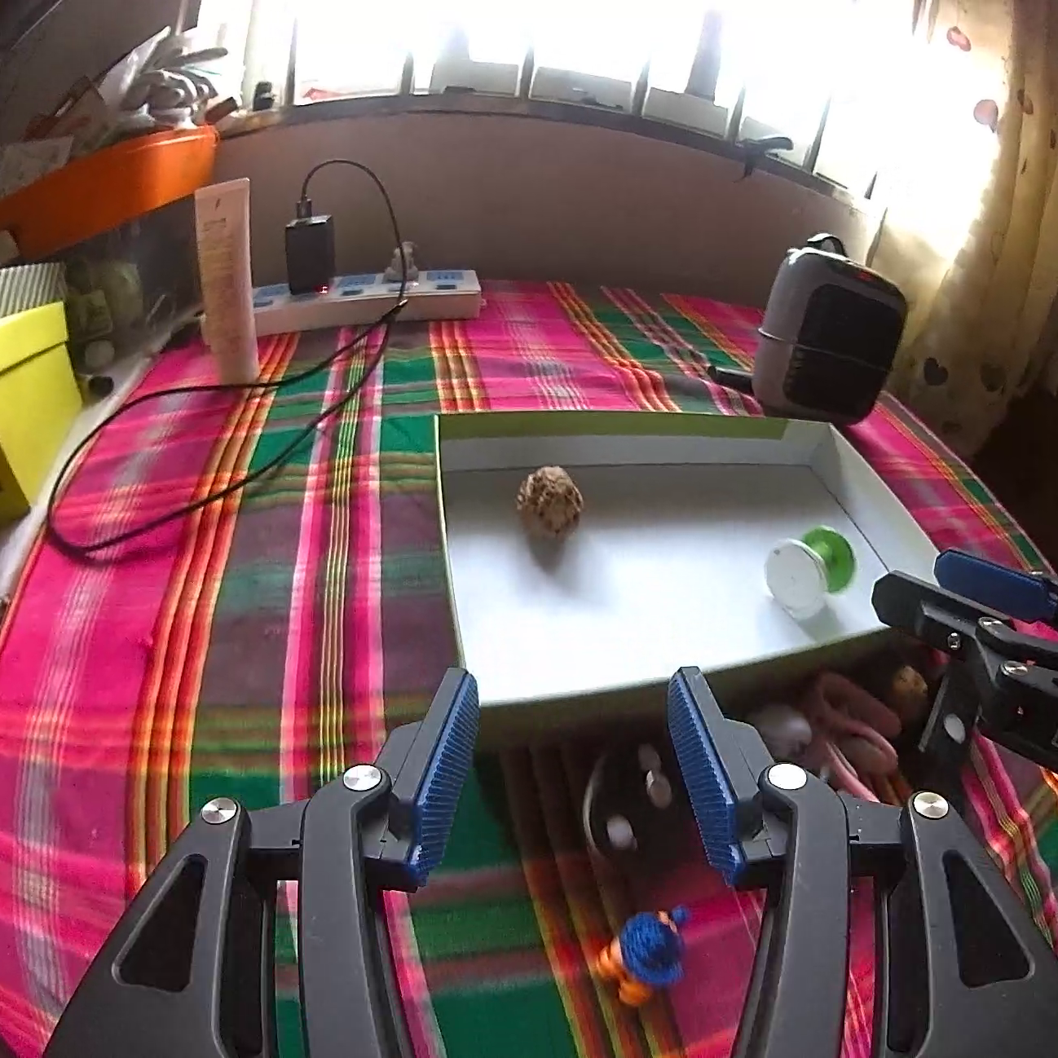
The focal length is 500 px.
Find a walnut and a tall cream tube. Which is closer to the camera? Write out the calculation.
Walnut: pixel (548, 502), depth ~ 20.5 cm
Tall cream tube: pixel (228, 280), depth ~ 23.0 cm
Comparison: 20.5 < 23.0
Closer: walnut
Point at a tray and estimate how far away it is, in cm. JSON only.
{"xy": [858, 468], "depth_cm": 26.6}
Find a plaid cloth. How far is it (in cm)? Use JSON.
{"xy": [206, 610], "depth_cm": 16.8}
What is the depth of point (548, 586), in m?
0.205
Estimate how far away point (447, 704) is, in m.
0.105
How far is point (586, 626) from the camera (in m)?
0.195
